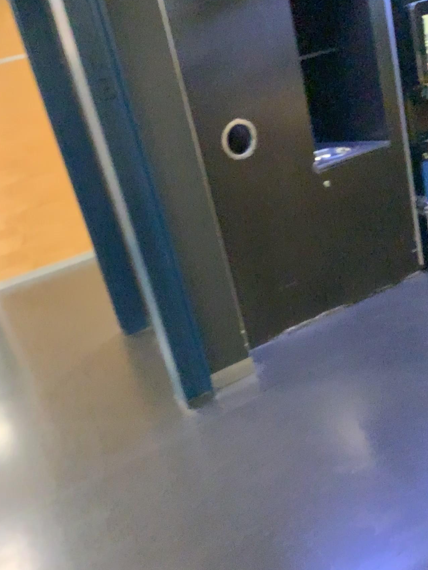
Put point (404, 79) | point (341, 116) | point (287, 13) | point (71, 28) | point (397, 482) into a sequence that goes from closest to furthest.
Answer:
point (397, 482)
point (71, 28)
point (287, 13)
point (404, 79)
point (341, 116)

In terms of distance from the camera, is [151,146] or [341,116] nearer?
[151,146]

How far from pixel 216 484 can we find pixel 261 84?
1861 millimetres

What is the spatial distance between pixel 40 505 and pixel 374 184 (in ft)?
7.75

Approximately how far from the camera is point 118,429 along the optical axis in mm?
2546

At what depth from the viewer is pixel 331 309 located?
10.3 feet

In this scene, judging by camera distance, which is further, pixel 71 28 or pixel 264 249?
pixel 264 249

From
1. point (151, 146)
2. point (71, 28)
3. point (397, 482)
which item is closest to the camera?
point (397, 482)

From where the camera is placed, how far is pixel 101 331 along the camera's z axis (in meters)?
3.73

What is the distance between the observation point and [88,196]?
329 centimetres

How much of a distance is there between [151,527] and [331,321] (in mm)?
1545

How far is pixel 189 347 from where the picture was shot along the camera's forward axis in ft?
8.32

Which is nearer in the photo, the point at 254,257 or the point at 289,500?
the point at 289,500

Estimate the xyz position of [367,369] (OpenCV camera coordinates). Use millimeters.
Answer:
(707, 391, 2505)

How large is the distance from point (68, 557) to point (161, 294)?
3.62ft

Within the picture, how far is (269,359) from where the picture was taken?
279 cm

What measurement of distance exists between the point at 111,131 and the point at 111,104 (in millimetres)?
107

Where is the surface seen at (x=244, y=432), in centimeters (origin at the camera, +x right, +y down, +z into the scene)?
(13, 63, 230)

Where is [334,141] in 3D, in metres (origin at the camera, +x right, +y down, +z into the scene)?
(0.73, -0.87, 3.26)

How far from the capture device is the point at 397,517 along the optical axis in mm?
1711

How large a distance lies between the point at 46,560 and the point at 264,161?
2001 millimetres

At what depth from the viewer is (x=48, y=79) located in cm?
303

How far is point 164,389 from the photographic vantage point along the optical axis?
2.80m
